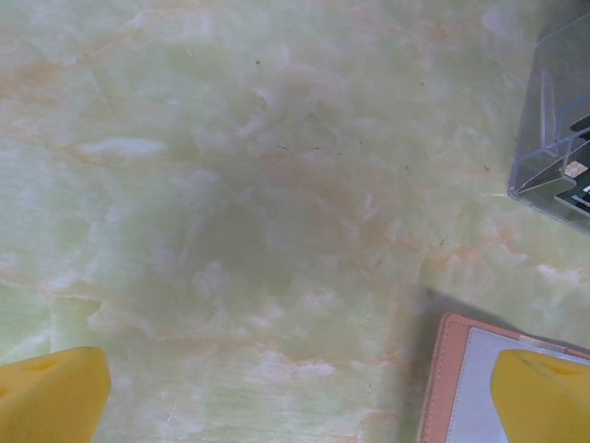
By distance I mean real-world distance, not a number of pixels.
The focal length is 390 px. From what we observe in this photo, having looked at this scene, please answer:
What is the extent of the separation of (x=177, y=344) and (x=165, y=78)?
10.9cm

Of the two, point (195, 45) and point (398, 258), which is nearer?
point (195, 45)

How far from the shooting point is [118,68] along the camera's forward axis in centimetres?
15.5

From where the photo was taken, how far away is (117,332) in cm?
14.7

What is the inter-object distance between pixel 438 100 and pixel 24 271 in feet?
0.678

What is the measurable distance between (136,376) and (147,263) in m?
0.044

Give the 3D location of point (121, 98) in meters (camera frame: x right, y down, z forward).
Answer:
(-0.070, -0.049, 0.155)

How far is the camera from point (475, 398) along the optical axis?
195mm

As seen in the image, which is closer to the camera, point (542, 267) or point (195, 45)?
point (195, 45)

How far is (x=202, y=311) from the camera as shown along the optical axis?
6.23 inches

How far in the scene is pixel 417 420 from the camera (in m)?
0.188

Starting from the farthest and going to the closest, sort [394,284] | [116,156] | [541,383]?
[394,284]
[116,156]
[541,383]

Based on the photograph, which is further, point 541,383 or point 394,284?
point 394,284

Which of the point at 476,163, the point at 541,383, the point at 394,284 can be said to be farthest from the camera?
the point at 476,163

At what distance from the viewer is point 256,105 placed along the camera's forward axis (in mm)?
174

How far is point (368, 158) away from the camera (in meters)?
0.191

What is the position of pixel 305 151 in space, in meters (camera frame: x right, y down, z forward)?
(0.005, -0.033, 0.180)

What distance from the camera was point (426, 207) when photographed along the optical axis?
20.0cm

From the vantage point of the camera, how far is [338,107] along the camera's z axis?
0.188 m

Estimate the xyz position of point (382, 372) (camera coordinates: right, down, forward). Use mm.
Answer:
(42, 72, 183)

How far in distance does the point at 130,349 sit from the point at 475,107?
0.213 m

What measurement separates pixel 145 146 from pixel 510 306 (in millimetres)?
205

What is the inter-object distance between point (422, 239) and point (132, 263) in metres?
0.137
